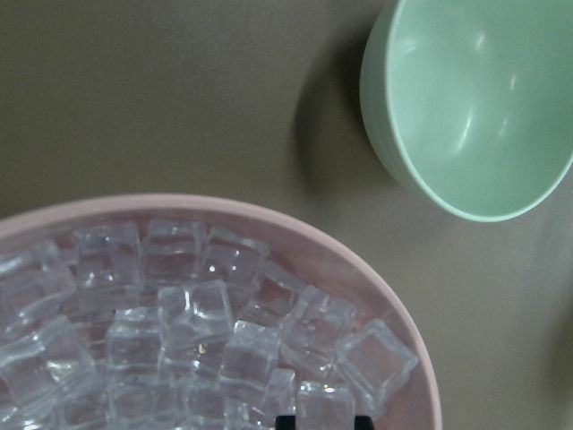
Question: Find the distance between point (412, 87) and point (380, 210). I need it in inches. Roughly is fine.
Answer: about 3 inches

Question: Find the distance between point (38, 290) and point (433, 226). I need it in inches. Roughly is fine.
Answer: about 9 inches

Question: Find the distance between point (424, 166) and point (340, 394). I need it in inches. Roughly is fine.
Answer: about 5 inches

Question: Guess how far point (38, 290) is from the lens. I need it in inches. Roughly is fine.
Answer: about 5 inches

Question: Work out how far point (380, 210) is from the camera's viewpoint. I need it in inches. Roughly is fine.
Answer: about 10 inches

